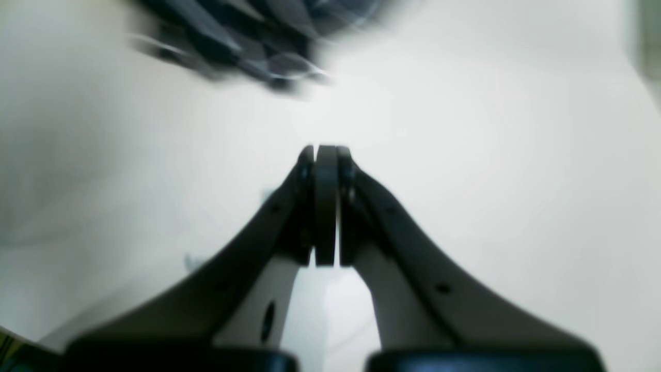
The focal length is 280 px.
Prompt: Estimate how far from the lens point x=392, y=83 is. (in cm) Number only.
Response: 24.9

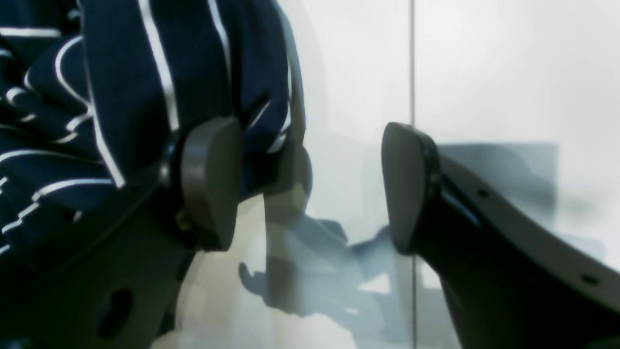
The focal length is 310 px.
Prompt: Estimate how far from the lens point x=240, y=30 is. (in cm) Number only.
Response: 12.3

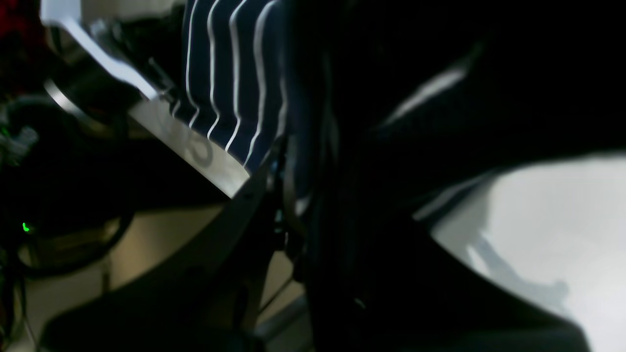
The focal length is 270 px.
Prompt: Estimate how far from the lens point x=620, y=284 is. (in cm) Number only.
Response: 12.8

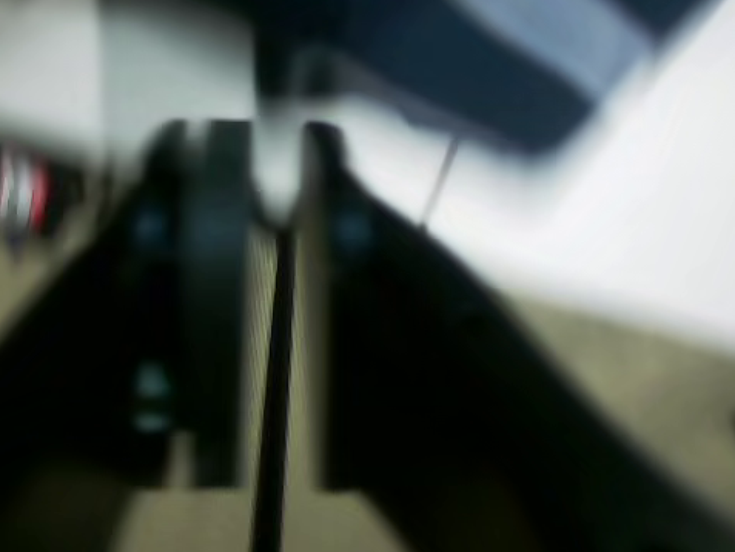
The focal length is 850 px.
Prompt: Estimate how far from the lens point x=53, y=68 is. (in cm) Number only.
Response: 15.9

